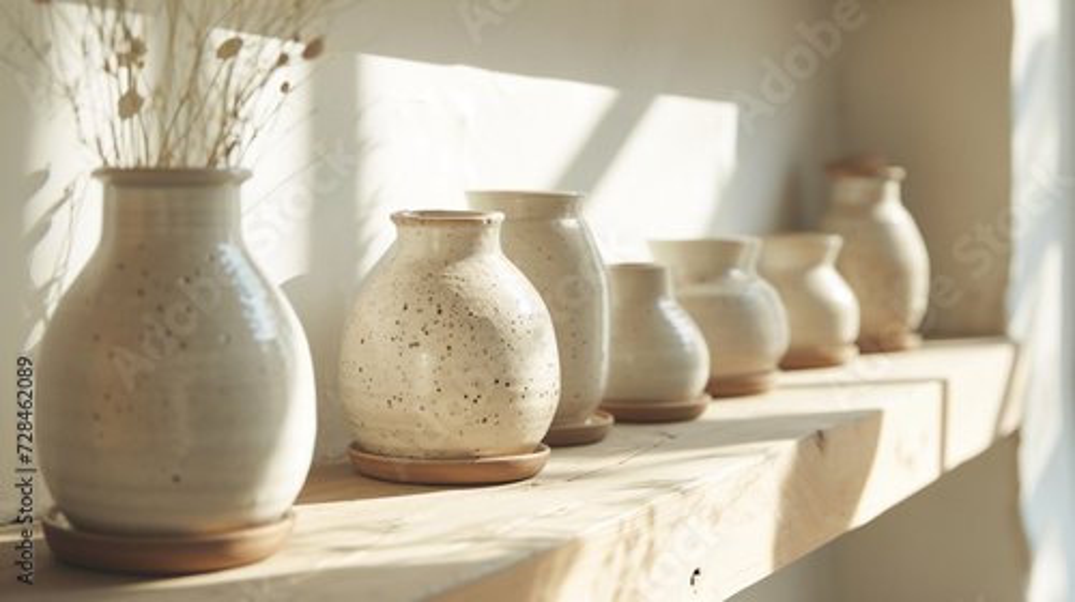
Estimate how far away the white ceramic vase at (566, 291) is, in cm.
127.7
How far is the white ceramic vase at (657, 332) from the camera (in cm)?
143.0
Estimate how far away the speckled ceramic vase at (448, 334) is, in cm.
109.1
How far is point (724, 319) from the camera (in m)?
1.609
